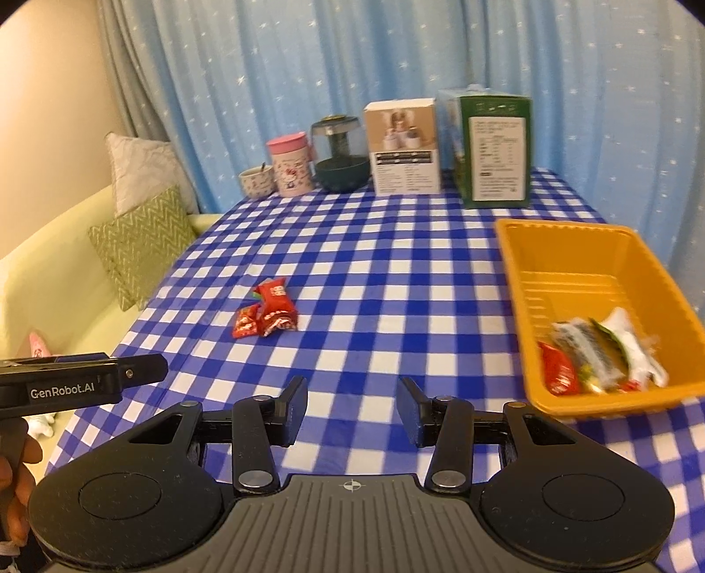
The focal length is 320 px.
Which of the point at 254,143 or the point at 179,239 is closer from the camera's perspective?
the point at 254,143

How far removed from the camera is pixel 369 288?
1.354 feet

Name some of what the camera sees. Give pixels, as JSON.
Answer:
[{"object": "orange tray", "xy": [520, 283]}]

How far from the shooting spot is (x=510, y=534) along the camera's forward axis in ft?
0.130

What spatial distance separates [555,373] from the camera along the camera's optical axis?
0.760 ft

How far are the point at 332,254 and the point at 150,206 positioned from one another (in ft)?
3.280

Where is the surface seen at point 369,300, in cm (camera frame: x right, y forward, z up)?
(2.1, 39.6, 0.5)

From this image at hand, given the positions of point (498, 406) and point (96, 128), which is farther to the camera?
point (96, 128)

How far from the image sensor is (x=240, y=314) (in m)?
0.391

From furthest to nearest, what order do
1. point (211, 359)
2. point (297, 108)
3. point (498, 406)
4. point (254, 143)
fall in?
1. point (254, 143)
2. point (297, 108)
3. point (211, 359)
4. point (498, 406)

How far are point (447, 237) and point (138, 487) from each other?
0.483m

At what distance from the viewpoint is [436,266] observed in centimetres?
42.5

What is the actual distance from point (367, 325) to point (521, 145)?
0.394 metres

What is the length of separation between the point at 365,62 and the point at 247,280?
69.5 centimetres

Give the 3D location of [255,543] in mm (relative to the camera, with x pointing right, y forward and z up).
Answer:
(-15, 40, -37)

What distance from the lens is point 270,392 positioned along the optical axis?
1.029 ft

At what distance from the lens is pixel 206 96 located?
39.46 inches

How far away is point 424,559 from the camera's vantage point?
38 millimetres
